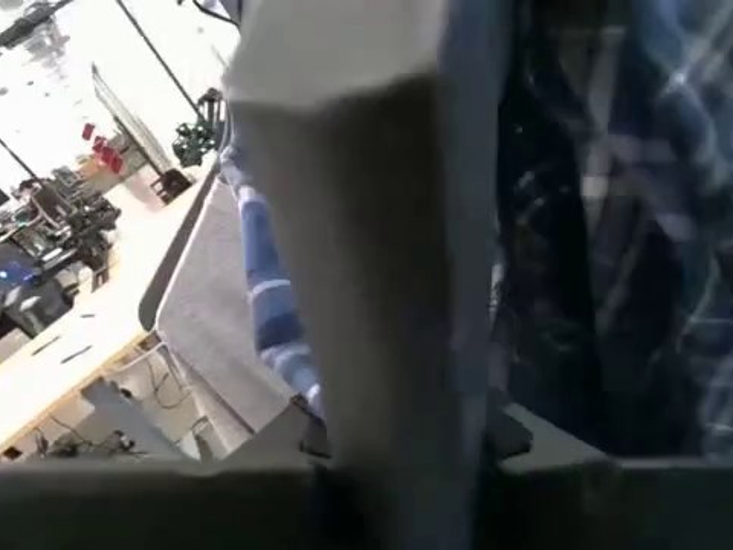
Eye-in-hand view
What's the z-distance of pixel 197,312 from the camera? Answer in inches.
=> 18
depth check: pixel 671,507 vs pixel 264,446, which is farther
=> pixel 264,446
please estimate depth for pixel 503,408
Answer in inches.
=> 3
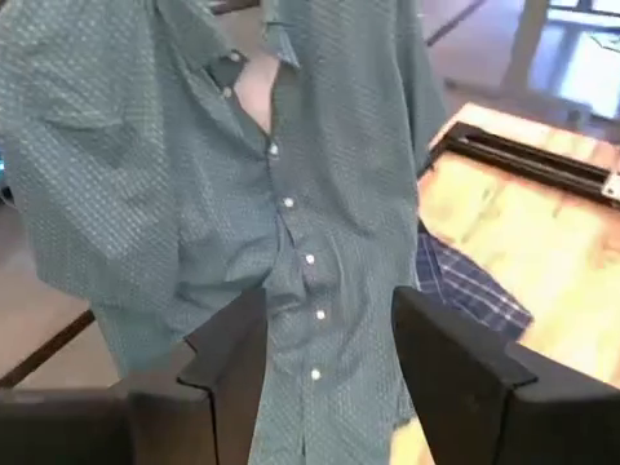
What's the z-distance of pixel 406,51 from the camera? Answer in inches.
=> 20
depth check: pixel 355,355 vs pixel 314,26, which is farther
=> pixel 355,355
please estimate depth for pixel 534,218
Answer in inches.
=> 28
